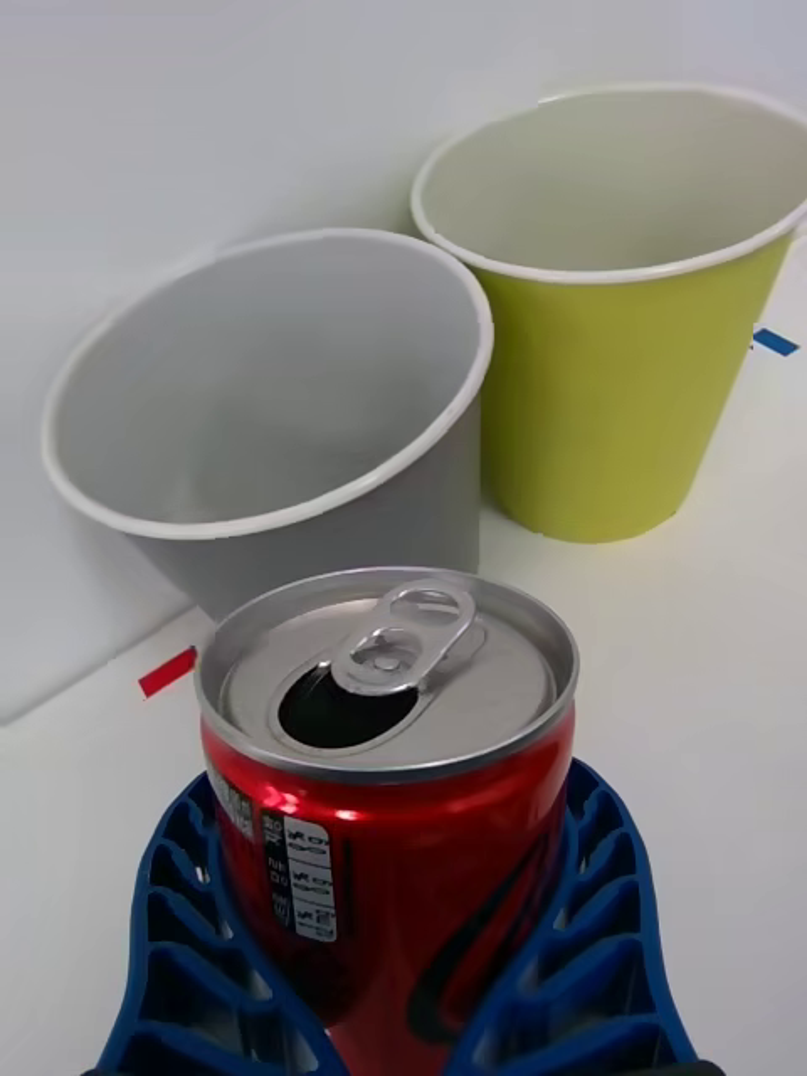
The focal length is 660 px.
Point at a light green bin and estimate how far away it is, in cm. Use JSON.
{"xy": [614, 313], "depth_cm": 30.2}
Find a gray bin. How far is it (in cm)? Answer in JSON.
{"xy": [279, 421], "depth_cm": 41.2}
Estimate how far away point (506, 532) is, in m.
0.503
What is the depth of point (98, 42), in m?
0.286
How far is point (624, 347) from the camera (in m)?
0.321
